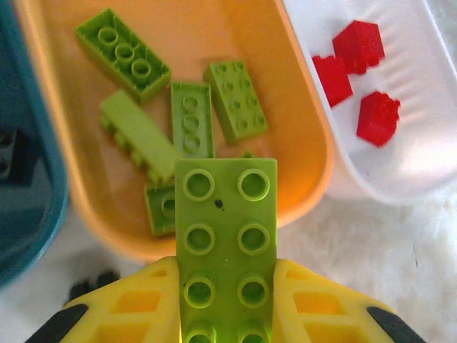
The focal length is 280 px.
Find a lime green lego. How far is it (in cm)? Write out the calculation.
Pixel: (108, 41)
Opposite edges: (106, 72), (139, 38)
Size in the image = √((139 - 106)² + (72 - 38)²) = 47 px
True size ≈ 3.4 cm
Depth = focal length × true size / size in the image = 280 × 3.4 / 47 = 20.3 cm
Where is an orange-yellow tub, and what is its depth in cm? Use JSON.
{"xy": [191, 33], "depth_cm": 24.2}
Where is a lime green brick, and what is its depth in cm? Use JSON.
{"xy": [137, 135], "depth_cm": 17.9}
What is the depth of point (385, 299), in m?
0.261
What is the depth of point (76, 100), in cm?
19.5
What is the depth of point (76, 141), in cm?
16.7
